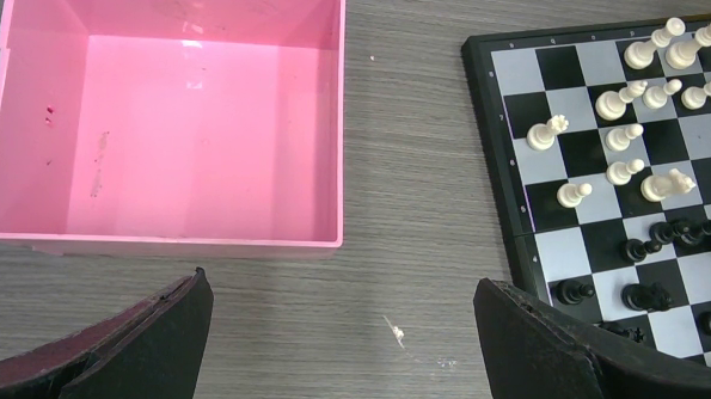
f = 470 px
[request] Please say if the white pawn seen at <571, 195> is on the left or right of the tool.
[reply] Right
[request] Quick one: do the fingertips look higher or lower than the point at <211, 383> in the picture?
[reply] Higher
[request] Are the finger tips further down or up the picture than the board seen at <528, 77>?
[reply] Down
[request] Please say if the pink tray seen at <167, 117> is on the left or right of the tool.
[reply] Left
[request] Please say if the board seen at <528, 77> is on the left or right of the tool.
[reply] Right
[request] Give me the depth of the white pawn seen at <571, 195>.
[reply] 29.8 cm
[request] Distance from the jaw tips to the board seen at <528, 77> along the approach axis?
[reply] 20.3 cm
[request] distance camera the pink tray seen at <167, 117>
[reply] 29.7 cm
